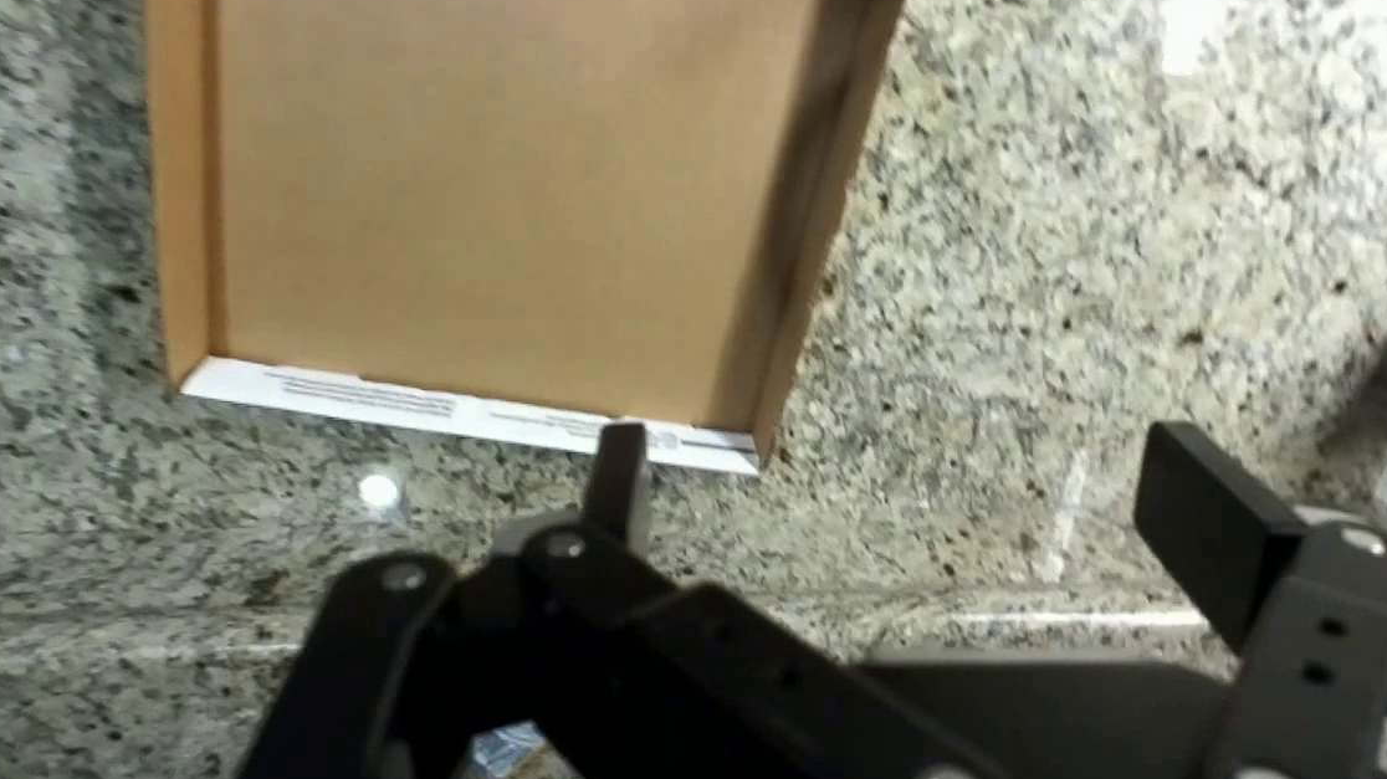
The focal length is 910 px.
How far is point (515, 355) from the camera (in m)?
0.525
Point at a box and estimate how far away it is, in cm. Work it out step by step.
Position in the image: (506, 122)
Edges: (155, 197), (843, 197)
Size in the image = 843 - 155 = 688 px
True size ≈ 34.1 cm
Depth = focal length · true size / size in the image = 910 · 34.1 / 688 = 45.1 cm
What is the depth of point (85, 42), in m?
0.438
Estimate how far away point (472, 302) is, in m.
0.509
